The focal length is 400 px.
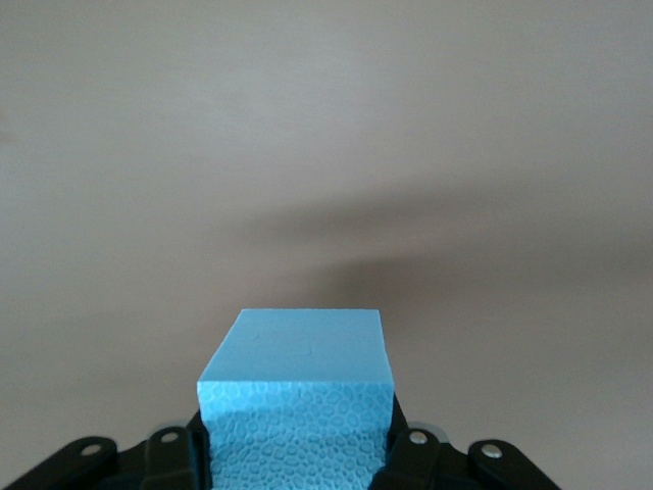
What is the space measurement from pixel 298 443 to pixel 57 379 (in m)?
0.380

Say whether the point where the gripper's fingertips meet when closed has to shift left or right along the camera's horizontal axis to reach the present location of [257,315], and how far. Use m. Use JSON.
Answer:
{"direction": "left", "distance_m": 0.020}

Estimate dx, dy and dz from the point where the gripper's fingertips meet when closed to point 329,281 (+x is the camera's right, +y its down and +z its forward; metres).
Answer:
(0.010, -0.033, 0.199)

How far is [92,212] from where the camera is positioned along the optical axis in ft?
1.128

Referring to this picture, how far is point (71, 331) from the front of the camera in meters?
0.373

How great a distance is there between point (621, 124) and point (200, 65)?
35.2 centimetres

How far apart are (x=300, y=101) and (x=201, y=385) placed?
0.262 m

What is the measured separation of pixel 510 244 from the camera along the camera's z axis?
35.7 cm

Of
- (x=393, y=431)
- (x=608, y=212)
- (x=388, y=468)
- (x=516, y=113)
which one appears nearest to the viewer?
(x=388, y=468)

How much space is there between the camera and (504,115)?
327 mm

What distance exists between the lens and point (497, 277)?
0.365 metres

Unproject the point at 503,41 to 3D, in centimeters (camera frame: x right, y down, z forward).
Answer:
(13.8, -16.6, 31.2)

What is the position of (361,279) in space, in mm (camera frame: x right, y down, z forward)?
(29, 27, 364)

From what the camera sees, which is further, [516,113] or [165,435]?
[516,113]

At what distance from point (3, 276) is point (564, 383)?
54.8cm

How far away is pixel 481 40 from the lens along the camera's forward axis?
1.023 feet

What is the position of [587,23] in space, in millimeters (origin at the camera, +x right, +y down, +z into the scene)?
(203, -178, 310)

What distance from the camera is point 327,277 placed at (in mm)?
363

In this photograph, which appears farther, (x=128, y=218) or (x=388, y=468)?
(x=128, y=218)

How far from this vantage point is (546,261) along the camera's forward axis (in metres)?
0.361

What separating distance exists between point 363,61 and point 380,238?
0.147 m

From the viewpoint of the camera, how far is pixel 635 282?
368 millimetres

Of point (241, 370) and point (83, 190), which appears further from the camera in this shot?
point (83, 190)

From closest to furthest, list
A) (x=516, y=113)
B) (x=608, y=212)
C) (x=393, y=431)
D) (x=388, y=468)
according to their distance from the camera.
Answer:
(x=388, y=468) → (x=393, y=431) → (x=516, y=113) → (x=608, y=212)

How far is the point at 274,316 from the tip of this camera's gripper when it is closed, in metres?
0.036

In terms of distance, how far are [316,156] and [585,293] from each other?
282 millimetres

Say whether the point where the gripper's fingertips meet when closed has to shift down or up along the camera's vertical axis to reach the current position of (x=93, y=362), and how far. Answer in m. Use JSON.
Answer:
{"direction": "down", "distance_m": 0.048}
